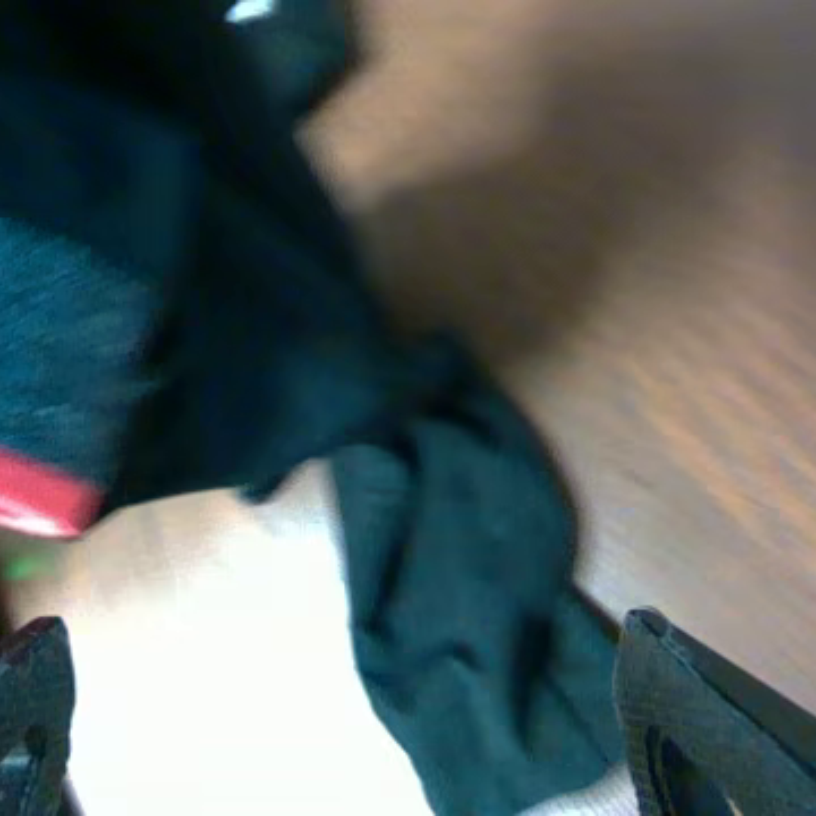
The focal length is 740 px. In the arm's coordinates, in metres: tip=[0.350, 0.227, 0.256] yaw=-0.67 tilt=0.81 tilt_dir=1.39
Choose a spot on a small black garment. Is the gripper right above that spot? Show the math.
Small black garment: pixel (463, 522)
Where the gripper would land: (609, 628)
Offset right in the picture ≈ -0.063 m
Offset up in the picture ≈ 0.049 m
Picture right, in the arm's axes = (cos(yaw), sin(yaw)) = (cos(-0.67), sin(-0.67)) = (0.784, -0.621)
Picture up, in the arm's axes = (-sin(yaw), cos(yaw)) = (0.621, 0.784)
Move = offset right × picture right + offset up × picture up = -0.063 × (0.784, -0.621) + 0.049 × (0.621, 0.784) = (-0.019, 0.078) m
Target = tip + move = (0.350, 0.227) + (-0.019, 0.078) = (0.331, 0.305) m
Length of the move = √((-0.019)² + 0.078²) = 0.080 m
Lined up (within 0.02 m)? 0.080 ≥ 0.02, so no
